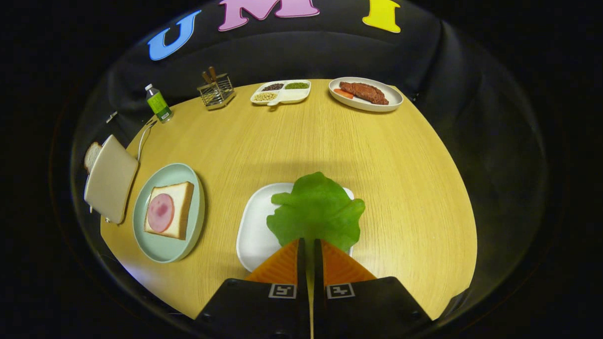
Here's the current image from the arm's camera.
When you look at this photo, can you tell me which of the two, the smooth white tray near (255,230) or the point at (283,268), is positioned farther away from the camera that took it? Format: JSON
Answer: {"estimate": "smooth white tray near (255,230)"}
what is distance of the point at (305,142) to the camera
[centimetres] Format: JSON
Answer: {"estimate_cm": 29.0}
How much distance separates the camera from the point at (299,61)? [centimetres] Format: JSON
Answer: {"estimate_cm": 49.4}
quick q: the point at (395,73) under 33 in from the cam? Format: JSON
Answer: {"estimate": true}
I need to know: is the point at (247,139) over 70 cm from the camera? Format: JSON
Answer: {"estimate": false}
